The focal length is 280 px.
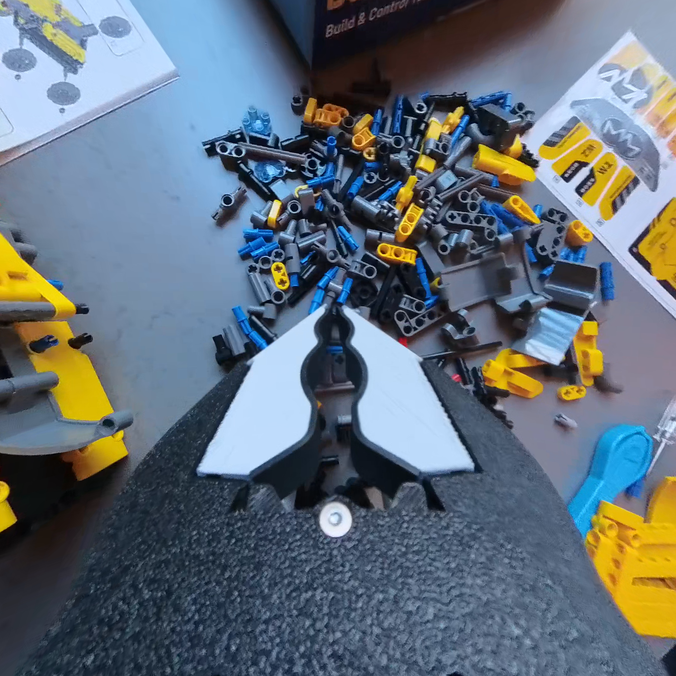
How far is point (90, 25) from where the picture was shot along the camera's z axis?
0.157 meters

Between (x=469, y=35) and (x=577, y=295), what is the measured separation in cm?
18.0

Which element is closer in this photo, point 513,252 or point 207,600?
point 207,600

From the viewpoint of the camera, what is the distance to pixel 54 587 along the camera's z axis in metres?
0.137

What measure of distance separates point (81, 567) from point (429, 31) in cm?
35.8

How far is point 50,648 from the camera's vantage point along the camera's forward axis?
41mm

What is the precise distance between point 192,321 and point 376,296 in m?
0.101

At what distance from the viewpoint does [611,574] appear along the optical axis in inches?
5.92

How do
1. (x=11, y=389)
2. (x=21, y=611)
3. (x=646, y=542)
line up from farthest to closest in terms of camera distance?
(x=646, y=542) > (x=21, y=611) > (x=11, y=389)

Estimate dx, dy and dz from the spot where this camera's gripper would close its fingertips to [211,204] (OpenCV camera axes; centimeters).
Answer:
(-7.1, -6.1, 0.6)

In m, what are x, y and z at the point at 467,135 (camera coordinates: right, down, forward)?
(0.079, -0.123, 0.173)

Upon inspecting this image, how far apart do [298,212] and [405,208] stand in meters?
0.062

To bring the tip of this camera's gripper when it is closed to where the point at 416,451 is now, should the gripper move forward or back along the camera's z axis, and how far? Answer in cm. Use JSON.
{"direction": "back", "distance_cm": 8.5}

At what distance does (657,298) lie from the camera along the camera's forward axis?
7.17 inches

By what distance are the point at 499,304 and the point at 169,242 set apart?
190 millimetres

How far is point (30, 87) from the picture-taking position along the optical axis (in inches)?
5.98

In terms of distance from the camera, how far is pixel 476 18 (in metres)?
0.184

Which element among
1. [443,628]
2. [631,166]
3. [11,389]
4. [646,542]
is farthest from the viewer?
[631,166]

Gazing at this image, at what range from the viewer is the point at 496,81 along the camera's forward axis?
0.597 ft

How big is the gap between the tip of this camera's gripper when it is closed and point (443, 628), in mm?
126

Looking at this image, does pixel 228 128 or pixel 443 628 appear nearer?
pixel 443 628

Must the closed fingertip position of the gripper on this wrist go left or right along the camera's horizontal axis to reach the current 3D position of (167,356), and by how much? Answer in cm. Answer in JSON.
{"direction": "left", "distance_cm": 9.0}

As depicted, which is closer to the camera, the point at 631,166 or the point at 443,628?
the point at 443,628

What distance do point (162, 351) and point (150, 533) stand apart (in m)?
0.118

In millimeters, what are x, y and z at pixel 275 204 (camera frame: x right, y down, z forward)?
(-34, -73, 155)

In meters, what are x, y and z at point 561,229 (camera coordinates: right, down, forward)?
(0.136, -0.066, 0.173)

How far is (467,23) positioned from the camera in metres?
0.183
